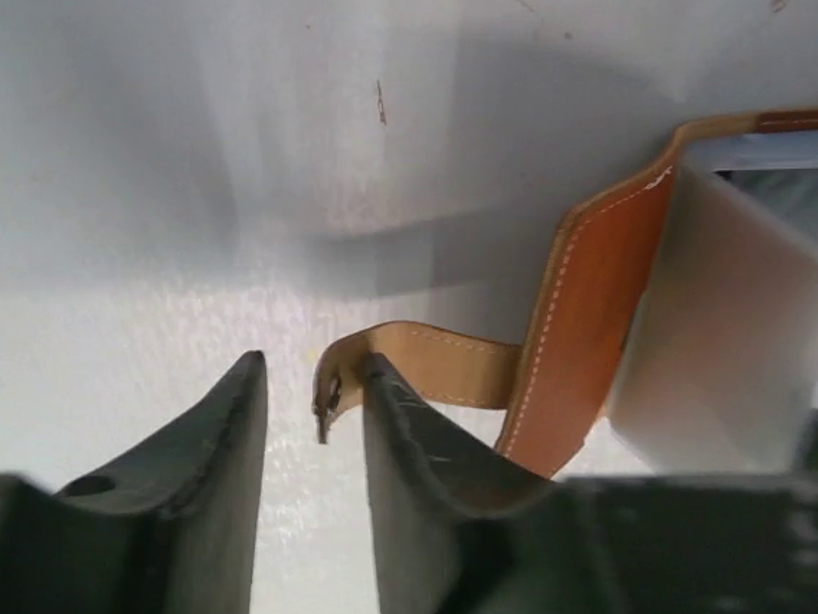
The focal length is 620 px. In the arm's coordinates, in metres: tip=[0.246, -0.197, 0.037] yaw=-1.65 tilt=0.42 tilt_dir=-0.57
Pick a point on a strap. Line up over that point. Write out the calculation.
Strap: pixel (543, 379)
Going straight down, the gripper lands at: (294, 308)
Gap right in the image ≈ 0.060 m
Gap up in the image ≈ -0.011 m
Image right, in the arm's axes = (cos(yaw), sin(yaw)) = (cos(-1.65), sin(-1.65)) = (-0.079, -0.997)
Image up, in the arm's axes = (-sin(yaw), cos(yaw)) = (0.997, -0.079)
Move = gap right · image right + gap up · image up = 0.060 · (-0.079, -0.997) + (-0.011) · (0.997, -0.079) = (-0.016, -0.059) m
New position = tip + move = (0.246, -0.197) + (-0.016, -0.059) = (0.230, -0.256) m
Distance to move = √((-0.016)² + (-0.059)²) = 0.061 m
Lined up before the move (within 0.02 m)? 0.061 ≥ 0.02, so no
